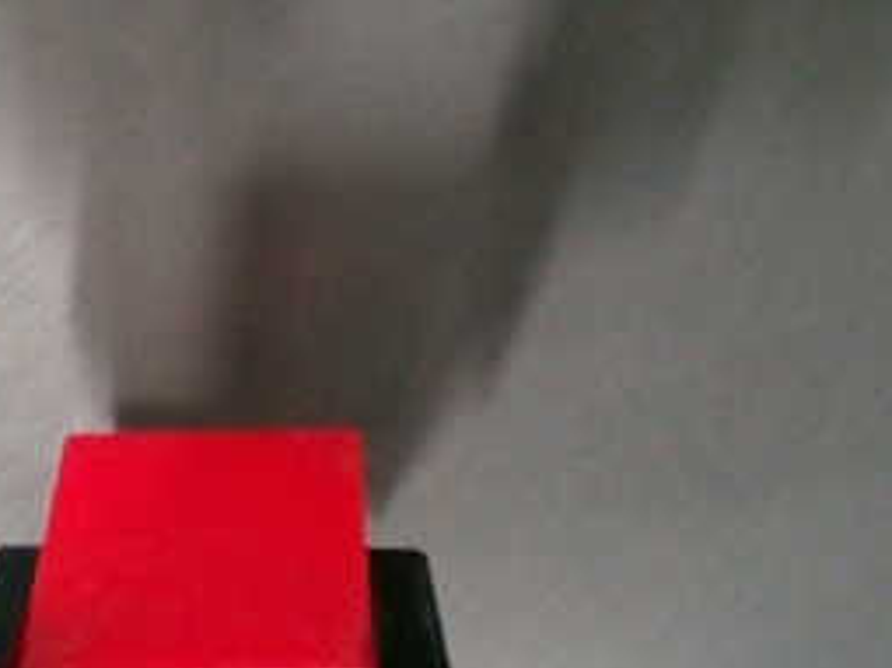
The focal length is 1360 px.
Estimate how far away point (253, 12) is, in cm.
14.4
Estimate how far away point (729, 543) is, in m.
0.182
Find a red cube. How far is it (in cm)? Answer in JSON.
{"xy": [201, 620], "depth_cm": 13.4}
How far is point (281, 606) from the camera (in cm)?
13.5
